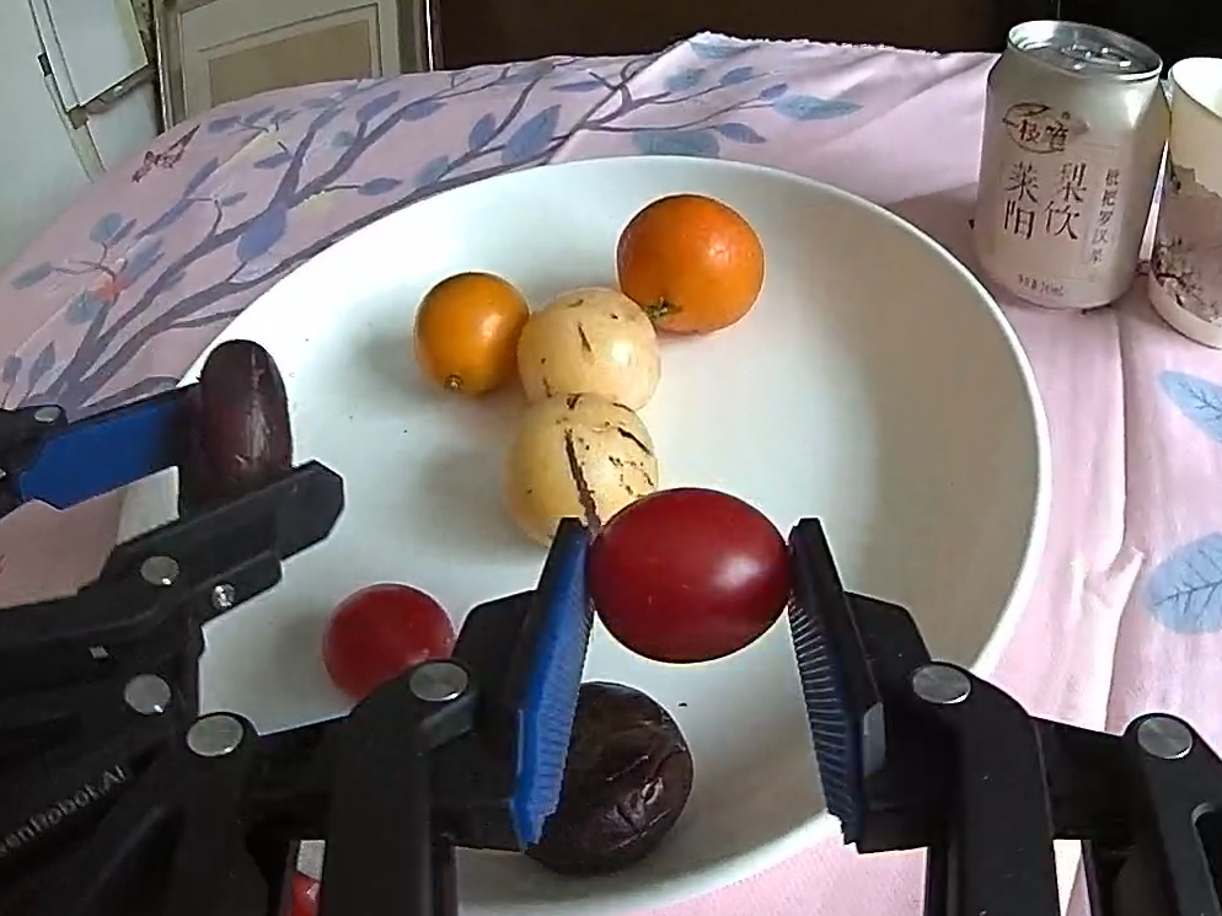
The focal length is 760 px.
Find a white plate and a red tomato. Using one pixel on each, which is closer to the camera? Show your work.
White plate: pixel (874, 402), depth ≈ 21.2 cm
Red tomato: pixel (690, 568), depth ≈ 10.7 cm
Comparison: 10.7 < 21.2
Closer to the camera: red tomato
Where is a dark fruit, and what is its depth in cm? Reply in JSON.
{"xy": [628, 769], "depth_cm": 11.6}
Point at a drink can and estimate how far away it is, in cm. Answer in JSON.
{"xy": [1072, 142], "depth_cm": 20.7}
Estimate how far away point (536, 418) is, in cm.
18.1
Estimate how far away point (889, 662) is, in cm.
8.3
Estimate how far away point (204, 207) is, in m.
0.386
